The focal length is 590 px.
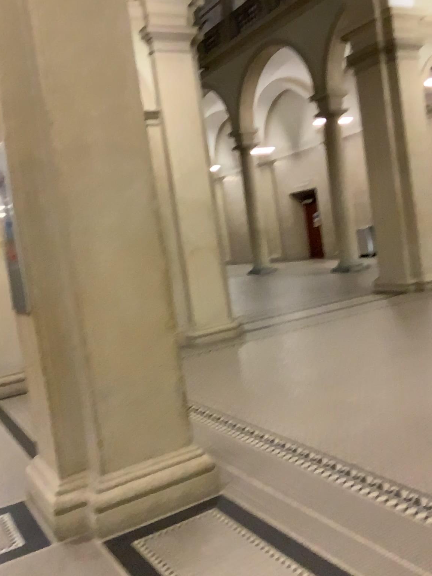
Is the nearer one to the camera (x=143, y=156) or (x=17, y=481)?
(x=143, y=156)

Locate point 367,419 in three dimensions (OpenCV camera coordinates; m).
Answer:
(1.05, 0.90, 4.07)

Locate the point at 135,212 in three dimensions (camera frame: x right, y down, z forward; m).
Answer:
(-0.45, -0.42, 3.25)

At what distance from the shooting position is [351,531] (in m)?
2.71

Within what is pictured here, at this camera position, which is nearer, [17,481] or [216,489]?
[216,489]

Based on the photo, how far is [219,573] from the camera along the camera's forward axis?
2.54 metres

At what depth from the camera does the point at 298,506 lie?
119 inches

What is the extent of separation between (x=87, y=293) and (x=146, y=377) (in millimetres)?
574

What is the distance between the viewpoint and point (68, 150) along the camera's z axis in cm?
307

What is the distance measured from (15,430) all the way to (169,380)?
2.24 meters

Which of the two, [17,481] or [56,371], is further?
[17,481]

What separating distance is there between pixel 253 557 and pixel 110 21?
276cm

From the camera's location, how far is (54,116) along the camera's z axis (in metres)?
3.03

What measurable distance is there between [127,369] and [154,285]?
1.59 ft

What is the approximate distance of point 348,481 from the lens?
10.6 ft

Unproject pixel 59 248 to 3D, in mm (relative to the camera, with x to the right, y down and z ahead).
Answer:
(-841, -213, 3174)

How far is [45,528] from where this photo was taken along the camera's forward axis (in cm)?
318

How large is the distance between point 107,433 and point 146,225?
1.16 meters

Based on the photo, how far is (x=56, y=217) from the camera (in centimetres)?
315

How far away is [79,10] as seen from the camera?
3.06m

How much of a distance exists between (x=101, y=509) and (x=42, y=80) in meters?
2.25
